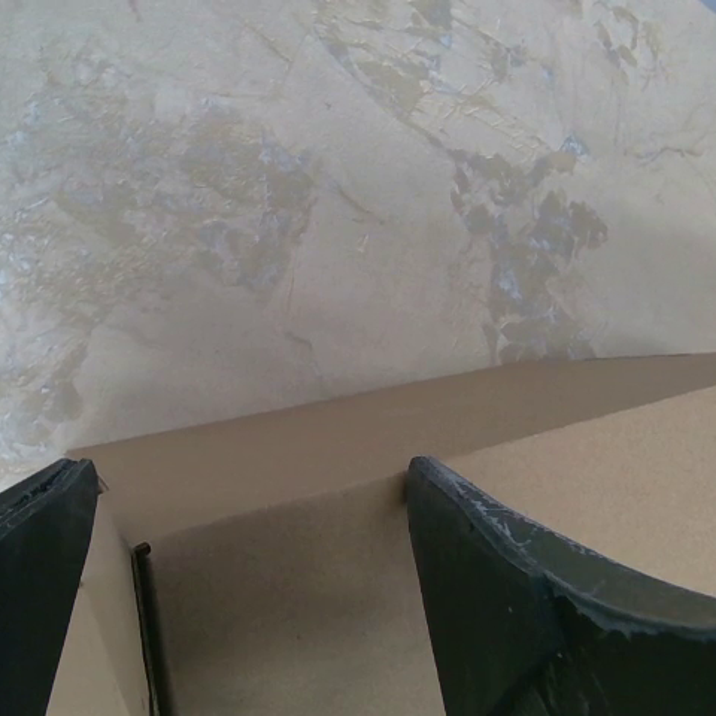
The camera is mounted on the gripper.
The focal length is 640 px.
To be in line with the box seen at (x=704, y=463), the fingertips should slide 5.1 in to the right.
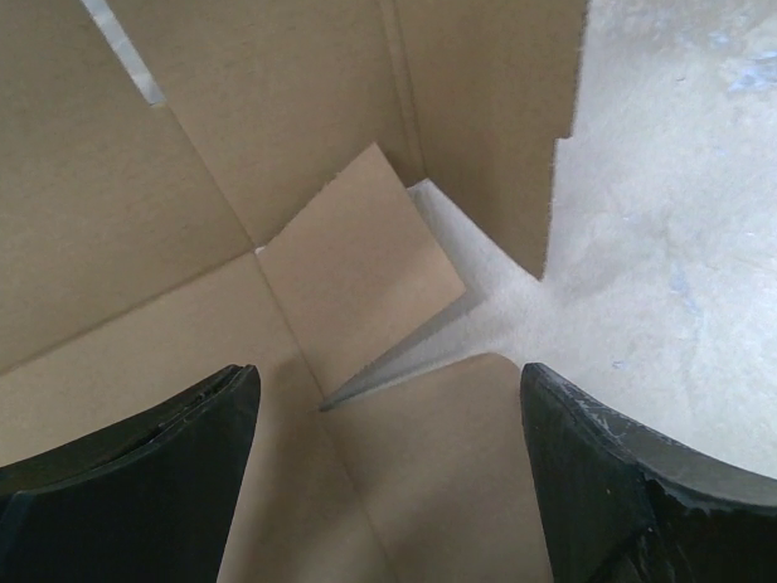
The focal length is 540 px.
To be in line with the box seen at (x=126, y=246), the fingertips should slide 3.1 in to the left.
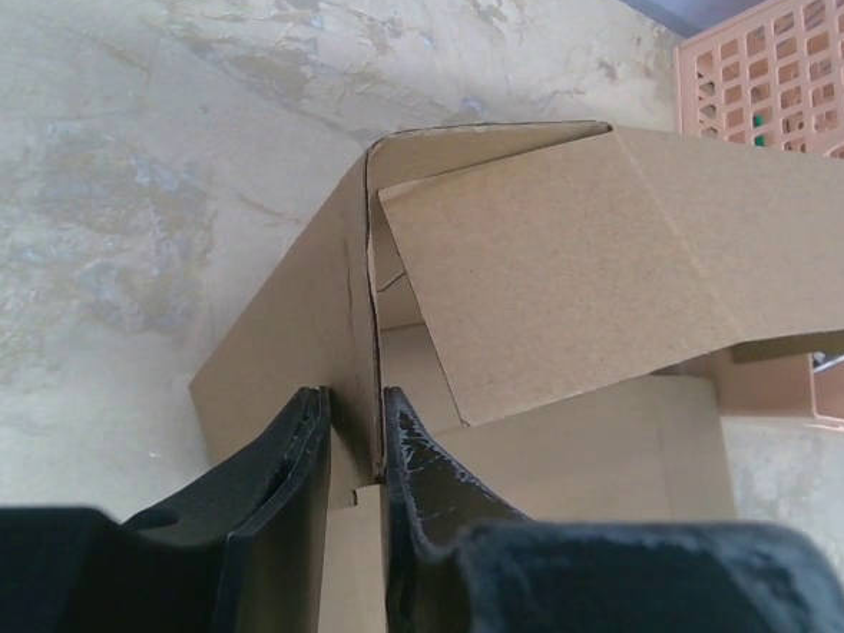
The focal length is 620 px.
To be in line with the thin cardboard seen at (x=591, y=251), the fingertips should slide 2.0 in to the right.
